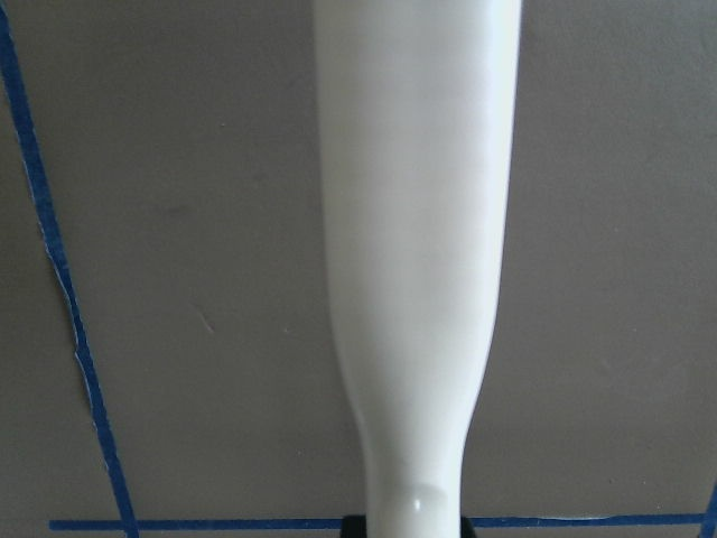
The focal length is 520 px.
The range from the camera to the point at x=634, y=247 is 280 millimetres.
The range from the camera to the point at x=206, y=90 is 251 millimetres.
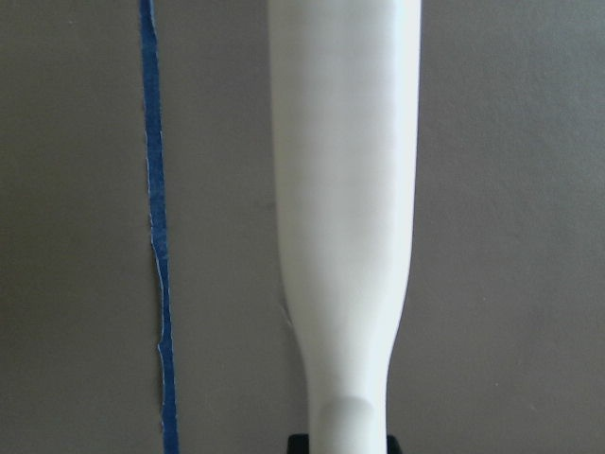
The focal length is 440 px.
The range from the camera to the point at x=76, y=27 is 255 millimetres.
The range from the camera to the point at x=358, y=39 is 103 millimetres.
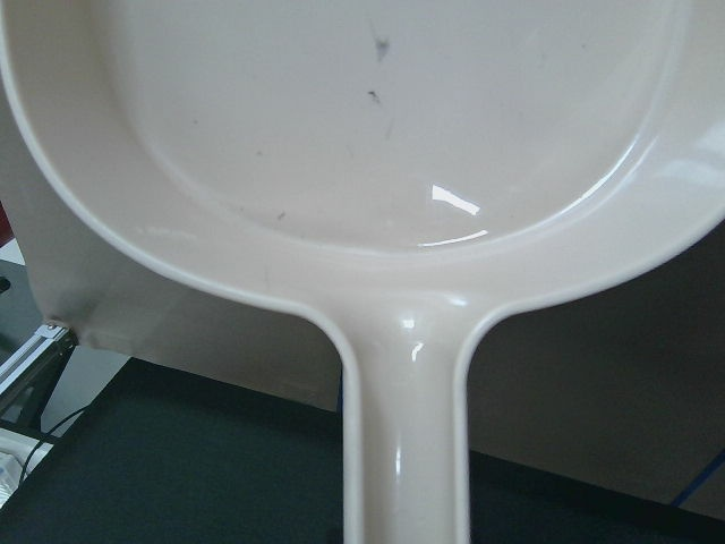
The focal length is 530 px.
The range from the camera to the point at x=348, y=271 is 159 millimetres.
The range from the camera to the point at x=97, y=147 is 158 millimetres.
